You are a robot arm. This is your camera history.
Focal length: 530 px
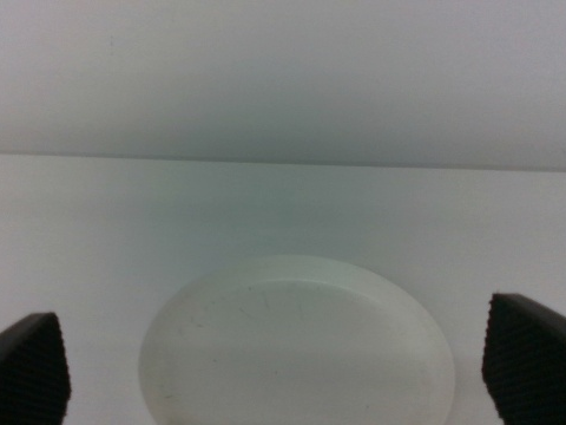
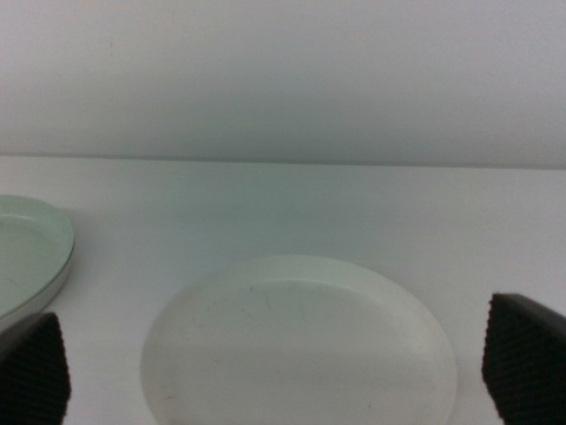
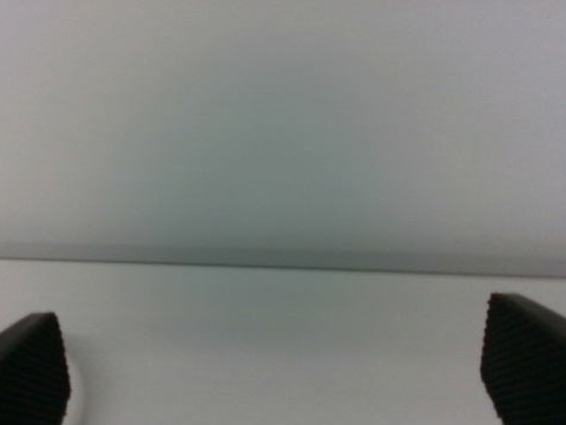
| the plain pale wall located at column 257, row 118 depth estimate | 59.9 cm. |
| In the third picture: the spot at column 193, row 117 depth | 59.6 cm. |
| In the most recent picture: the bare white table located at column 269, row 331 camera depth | 57.2 cm. |
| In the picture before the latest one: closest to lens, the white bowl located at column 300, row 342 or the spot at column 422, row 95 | The white bowl located at column 300, row 342. |
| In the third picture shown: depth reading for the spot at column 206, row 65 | 56.2 cm. |
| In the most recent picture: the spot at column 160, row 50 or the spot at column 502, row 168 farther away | The spot at column 502, row 168. |
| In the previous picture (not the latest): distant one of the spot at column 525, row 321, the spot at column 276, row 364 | The spot at column 276, row 364. |
